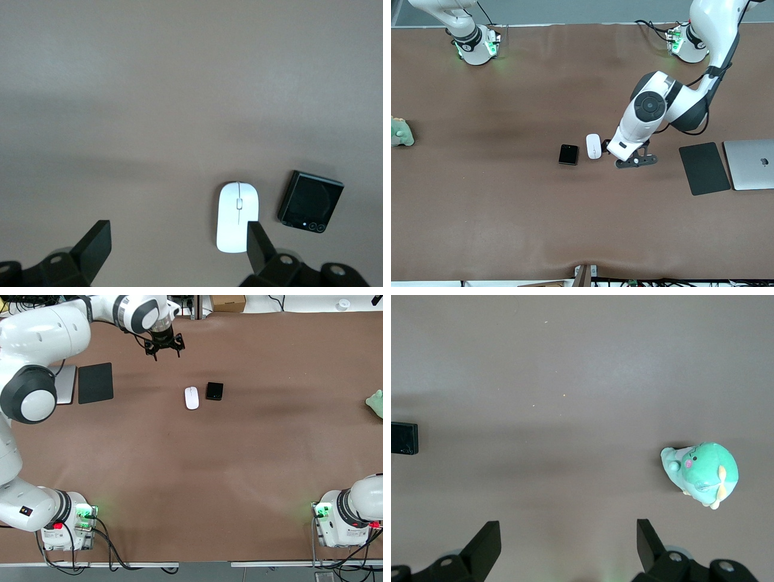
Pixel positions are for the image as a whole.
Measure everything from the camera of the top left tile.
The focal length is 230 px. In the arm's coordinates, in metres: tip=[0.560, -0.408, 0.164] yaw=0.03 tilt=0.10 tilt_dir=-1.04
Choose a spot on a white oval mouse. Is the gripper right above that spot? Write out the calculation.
White oval mouse: at (237, 217)
Going straight down, the gripper lands at: (180, 169)
Error right in the picture ≈ 0.079 m
Error up in the picture ≈ -0.066 m
Picture right, in the arm's axes = (cos(yaw), sin(yaw)) = (cos(0.03), sin(0.03)) = (1.000, 0.030)
Picture up, in the arm's axes = (-sin(yaw), cos(yaw)) = (-0.030, 1.000)
Move = error right × picture right + error up × picture up = 0.079 × (1.000, 0.030) + (-0.066) × (-0.030, 1.000) = (0.081, -0.064) m
New position = tip + move = (0.560, -0.408) + (0.081, -0.064) = (0.641, -0.472) m
Distance to move = √(0.081² + (-0.064)²) = 0.103 m
Lined up (within 0.02 m)? 0.103 ≥ 0.02, so no
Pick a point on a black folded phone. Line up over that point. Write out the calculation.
Black folded phone: at (310, 202)
Going straight down, the gripper lands at: (180, 169)
Error right in the picture ≈ 0.191 m
Error up in the picture ≈ -0.056 m
Picture right, in the arm's axes = (cos(yaw), sin(yaw)) = (cos(0.03), sin(0.03)) = (1.000, 0.030)
Picture up, in the arm's axes = (-sin(yaw), cos(yaw)) = (-0.030, 1.000)
Move = error right × picture right + error up × picture up = 0.191 × (1.000, 0.030) + (-0.056) × (-0.030, 1.000) = (0.193, -0.050) m
New position = tip + move = (0.560, -0.408) + (0.193, -0.050) = (0.753, -0.458) m
Distance to move = √(0.193² + (-0.050)²) = 0.199 m
Lined up already (within 0.02 m)? 0.199 ≥ 0.02, so no
